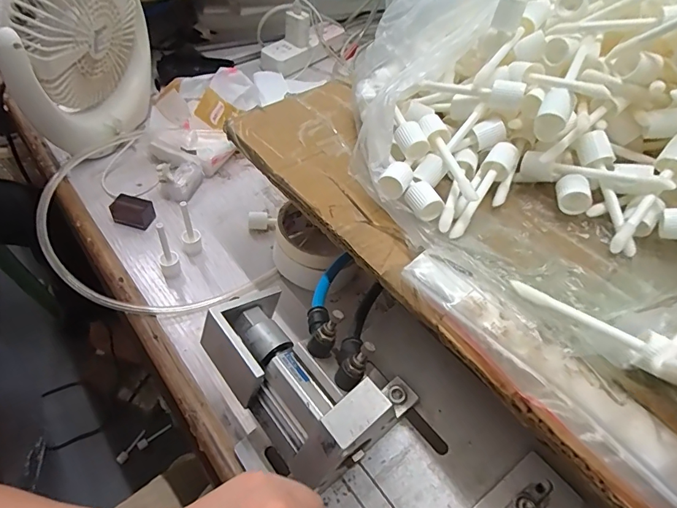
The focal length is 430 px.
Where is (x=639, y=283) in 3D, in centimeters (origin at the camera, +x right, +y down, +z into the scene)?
(17.2, 1.7, 26.6)

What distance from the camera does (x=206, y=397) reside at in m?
0.335

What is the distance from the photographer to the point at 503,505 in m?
0.260

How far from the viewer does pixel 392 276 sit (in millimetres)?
259

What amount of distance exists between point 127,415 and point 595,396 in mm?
1036

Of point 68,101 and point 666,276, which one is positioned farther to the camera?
point 68,101

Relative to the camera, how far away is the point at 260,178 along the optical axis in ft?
1.702

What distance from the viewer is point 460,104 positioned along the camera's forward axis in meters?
0.329

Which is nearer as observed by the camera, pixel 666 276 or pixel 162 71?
pixel 666 276

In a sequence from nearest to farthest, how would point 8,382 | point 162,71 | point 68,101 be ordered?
point 68,101
point 162,71
point 8,382

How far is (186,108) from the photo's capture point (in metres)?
0.509

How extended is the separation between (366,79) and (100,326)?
938 mm

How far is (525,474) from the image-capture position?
0.266 metres

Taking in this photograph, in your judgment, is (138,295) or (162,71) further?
(162,71)

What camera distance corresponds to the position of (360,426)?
0.233 meters

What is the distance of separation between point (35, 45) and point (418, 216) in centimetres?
39.4

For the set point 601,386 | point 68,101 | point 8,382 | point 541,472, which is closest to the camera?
point 601,386

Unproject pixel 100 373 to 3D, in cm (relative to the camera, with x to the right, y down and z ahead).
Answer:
(-58.5, 29.4, 101.3)

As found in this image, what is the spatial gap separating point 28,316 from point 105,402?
0.332 m

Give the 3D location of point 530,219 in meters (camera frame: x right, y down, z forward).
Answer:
(0.125, -0.023, 0.298)

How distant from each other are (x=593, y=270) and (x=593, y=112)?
112 mm

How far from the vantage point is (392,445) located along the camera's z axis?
0.289 metres

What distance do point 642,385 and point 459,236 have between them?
0.385 feet
